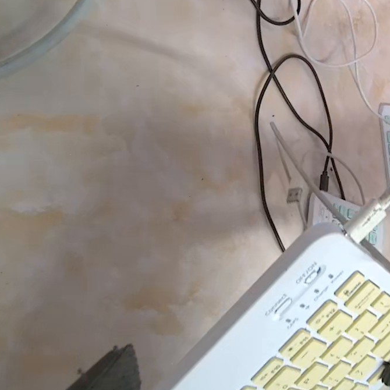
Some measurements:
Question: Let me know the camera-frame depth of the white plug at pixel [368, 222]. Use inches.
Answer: Depth: 5.5 in.

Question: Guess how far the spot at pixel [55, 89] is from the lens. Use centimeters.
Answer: Estimated at 25.6 cm.

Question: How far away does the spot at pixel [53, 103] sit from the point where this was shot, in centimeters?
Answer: That's 25.5 cm.

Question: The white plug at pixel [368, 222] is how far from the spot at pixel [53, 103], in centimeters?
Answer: Roughly 19.4 cm in a straight line.

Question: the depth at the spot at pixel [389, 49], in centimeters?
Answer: The depth is 52.1 cm.

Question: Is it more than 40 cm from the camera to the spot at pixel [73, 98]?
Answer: nope

